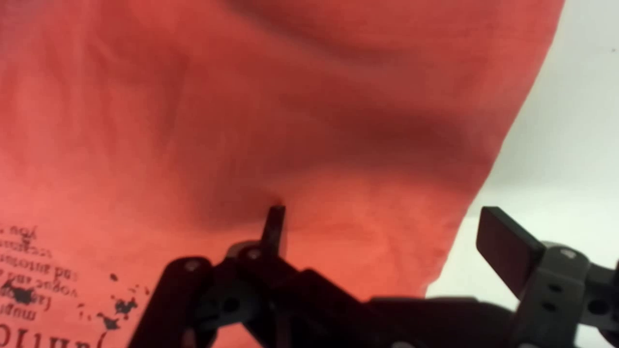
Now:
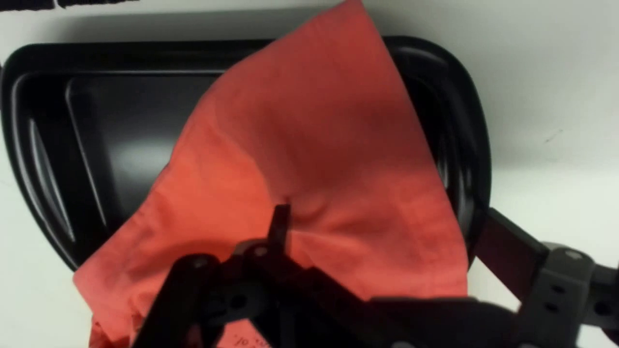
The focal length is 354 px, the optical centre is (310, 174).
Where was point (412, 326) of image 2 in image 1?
on the gripper
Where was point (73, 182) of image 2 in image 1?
out of view
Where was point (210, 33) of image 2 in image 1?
out of view
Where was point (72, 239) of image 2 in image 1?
out of view
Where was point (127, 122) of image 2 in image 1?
out of view
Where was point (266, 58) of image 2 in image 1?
out of view
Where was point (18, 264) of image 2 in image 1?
out of view
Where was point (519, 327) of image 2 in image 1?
on the gripper
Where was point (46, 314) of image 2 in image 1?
out of view
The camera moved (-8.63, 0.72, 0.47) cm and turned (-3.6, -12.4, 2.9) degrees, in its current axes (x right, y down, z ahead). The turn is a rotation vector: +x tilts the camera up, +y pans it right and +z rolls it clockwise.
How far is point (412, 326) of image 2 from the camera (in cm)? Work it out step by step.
Match in image 1: it moves with the camera, so can't triangulate
Depth ≈ 8.5 cm
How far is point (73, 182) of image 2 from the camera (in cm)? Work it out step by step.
Match in image 1: out of view, so can't triangulate
Depth ≈ 22.5 cm
